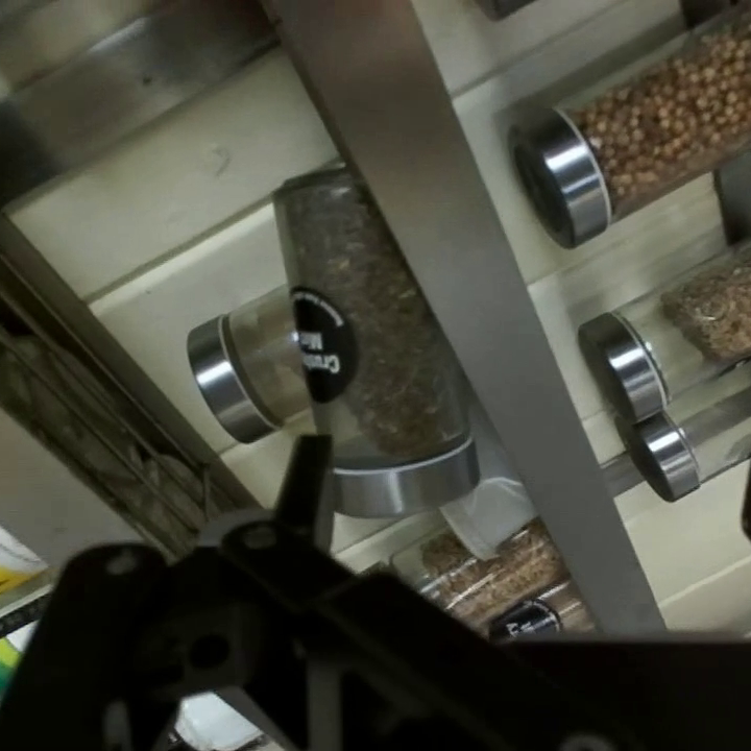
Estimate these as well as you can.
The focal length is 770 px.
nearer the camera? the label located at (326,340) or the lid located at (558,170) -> the label
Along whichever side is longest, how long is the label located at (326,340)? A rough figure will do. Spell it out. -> three centimetres
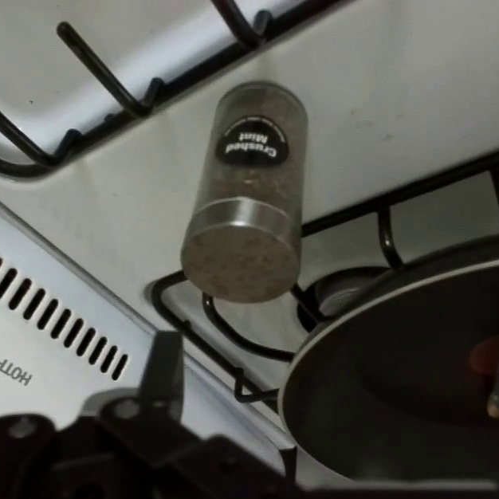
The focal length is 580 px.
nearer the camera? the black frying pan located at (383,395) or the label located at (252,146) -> the label
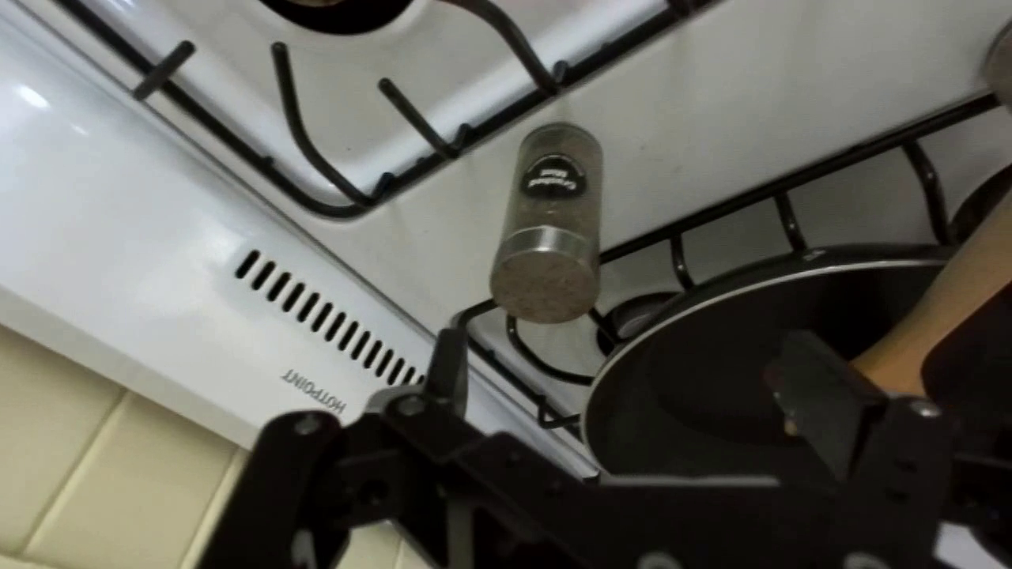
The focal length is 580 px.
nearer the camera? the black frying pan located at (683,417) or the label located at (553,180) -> the label
